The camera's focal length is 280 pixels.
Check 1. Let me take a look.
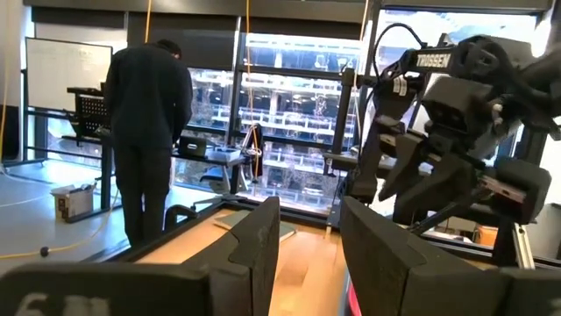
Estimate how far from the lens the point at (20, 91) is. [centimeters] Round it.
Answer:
333
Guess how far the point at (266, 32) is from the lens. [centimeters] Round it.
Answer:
292
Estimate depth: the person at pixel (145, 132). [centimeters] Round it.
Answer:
169
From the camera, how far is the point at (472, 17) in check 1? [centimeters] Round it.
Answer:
250
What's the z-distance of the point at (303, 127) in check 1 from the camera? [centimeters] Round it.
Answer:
301
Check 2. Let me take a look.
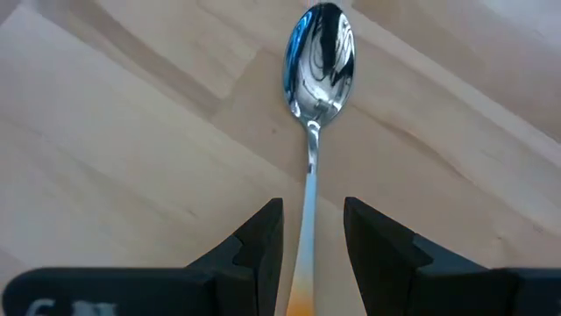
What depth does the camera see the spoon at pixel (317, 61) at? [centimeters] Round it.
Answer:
13
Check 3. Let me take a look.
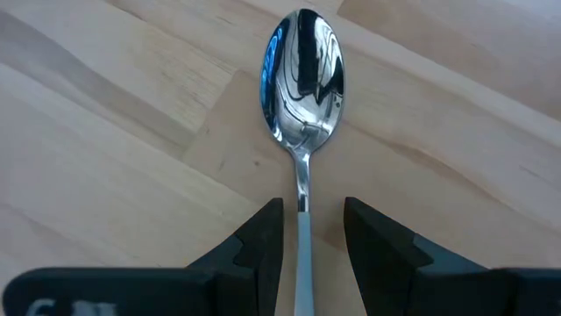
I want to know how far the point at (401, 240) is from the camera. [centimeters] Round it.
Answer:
7
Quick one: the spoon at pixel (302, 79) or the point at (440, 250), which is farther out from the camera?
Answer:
spoon at pixel (302, 79)
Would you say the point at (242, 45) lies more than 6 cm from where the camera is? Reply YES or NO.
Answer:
YES
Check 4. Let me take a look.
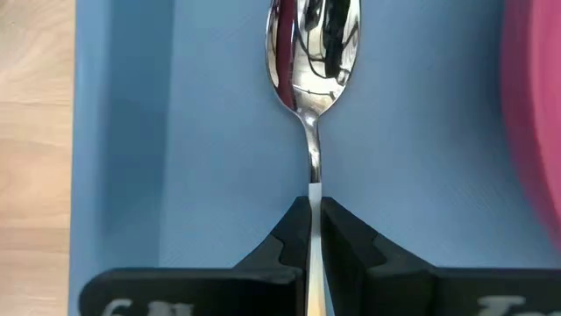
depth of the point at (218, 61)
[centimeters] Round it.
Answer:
11
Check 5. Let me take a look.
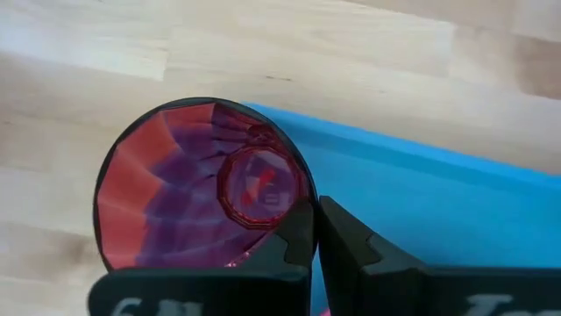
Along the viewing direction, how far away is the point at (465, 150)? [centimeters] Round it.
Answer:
26
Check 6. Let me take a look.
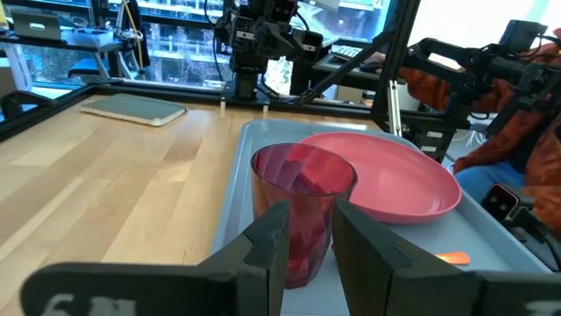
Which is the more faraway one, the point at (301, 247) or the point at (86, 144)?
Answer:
point at (86, 144)
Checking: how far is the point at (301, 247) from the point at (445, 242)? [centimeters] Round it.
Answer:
24
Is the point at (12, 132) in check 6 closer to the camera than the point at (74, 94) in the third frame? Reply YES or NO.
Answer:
NO
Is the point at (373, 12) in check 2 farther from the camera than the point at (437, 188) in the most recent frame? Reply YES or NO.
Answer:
NO
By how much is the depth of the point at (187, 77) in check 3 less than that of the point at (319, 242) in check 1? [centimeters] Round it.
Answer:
58
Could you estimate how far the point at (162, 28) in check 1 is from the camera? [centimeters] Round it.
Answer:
313
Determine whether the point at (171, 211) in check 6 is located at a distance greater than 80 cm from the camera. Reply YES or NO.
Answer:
NO
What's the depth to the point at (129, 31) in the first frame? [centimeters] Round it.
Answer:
319
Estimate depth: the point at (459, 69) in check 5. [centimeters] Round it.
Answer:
26
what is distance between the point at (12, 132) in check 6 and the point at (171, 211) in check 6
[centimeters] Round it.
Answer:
33
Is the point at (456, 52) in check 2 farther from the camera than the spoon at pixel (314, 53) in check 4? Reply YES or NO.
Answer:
YES
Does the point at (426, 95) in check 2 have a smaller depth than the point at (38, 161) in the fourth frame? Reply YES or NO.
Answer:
NO
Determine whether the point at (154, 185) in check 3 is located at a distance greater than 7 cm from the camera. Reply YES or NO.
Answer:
YES
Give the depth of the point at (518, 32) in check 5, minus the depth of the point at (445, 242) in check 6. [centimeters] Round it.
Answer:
-11
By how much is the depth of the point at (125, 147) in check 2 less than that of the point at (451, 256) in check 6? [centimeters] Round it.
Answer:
21
